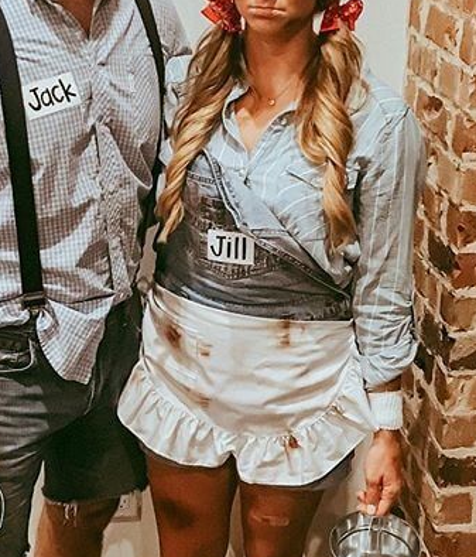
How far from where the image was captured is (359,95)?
1813mm

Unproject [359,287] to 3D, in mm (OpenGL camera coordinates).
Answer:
(184, -14, -1890)

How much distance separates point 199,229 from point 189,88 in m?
0.22

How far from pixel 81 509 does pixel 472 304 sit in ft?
2.50

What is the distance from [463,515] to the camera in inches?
86.7

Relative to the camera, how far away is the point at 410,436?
2.33m

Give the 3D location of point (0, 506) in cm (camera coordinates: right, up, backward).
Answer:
(-36, -35, -185)

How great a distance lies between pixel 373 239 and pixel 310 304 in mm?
145

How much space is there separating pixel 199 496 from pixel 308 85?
69 centimetres

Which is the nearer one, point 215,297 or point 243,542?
point 215,297

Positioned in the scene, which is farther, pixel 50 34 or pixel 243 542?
pixel 243 542

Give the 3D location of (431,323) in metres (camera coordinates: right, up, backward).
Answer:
(0.34, -0.08, -2.18)

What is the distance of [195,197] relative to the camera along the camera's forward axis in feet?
6.14

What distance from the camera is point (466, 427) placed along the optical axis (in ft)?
7.03

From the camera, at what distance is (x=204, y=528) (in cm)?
206

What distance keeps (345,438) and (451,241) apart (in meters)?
0.39

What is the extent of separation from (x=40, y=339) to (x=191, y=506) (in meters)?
0.41

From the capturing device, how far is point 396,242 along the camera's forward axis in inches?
72.9

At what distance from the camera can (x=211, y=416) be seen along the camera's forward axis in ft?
6.43

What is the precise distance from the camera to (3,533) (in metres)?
1.89

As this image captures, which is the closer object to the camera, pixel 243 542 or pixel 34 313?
pixel 34 313
